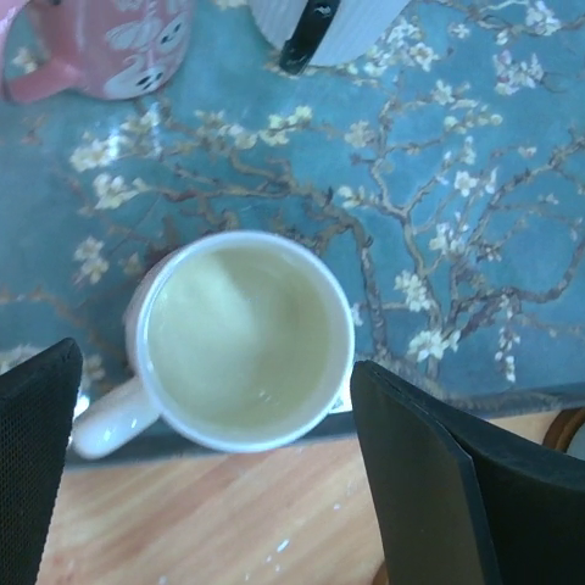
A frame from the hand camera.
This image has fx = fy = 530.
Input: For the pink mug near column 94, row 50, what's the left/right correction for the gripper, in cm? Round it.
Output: Roughly 6 centimetres to the left for the pink mug near column 94, row 50.
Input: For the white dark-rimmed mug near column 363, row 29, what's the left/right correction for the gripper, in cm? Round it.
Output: Roughly 7 centimetres to the right for the white dark-rimmed mug near column 363, row 29.
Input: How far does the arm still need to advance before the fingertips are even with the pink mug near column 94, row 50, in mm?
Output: Still 155 millimetres.
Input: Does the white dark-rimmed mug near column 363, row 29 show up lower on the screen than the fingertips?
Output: No.
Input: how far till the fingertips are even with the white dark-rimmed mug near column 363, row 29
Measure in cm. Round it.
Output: The white dark-rimmed mug near column 363, row 29 is 20 centimetres ahead.
